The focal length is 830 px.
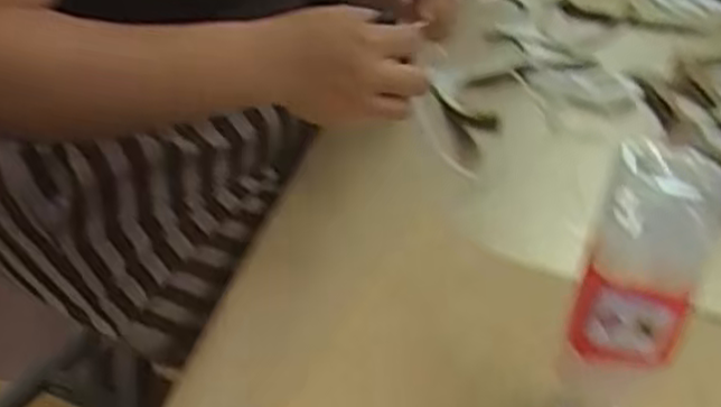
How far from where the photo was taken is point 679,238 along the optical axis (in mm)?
402

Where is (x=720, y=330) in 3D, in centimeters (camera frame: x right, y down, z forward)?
(23.8, 8.4, 54.4)

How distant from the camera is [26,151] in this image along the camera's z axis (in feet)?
2.357

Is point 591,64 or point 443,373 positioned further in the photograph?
point 591,64

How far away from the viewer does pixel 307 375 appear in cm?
46.5

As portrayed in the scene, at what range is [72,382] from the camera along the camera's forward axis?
123.8 cm

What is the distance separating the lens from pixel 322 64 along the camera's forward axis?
57.0 cm

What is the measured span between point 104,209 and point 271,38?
242 mm

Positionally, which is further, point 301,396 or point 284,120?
point 284,120

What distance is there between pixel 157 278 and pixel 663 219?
474 mm

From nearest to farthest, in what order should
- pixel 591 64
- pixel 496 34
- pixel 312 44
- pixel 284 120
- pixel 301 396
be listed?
pixel 301 396 < pixel 312 44 < pixel 284 120 < pixel 591 64 < pixel 496 34

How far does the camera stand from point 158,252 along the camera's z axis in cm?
73.5

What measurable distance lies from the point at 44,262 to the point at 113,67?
0.253 meters

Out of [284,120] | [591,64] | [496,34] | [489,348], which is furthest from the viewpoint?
[496,34]

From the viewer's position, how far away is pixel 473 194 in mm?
687

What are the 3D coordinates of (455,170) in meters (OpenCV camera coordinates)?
(0.077, -0.026, 0.675)

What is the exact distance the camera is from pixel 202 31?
58.7cm

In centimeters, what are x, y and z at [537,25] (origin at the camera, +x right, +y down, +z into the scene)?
(23.3, -23.4, 108.9)

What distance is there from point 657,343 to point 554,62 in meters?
0.582

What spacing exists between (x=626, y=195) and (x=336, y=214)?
0.869 feet

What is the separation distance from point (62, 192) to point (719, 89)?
27.89 inches

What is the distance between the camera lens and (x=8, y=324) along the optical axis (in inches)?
55.33

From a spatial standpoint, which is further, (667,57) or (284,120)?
(667,57)
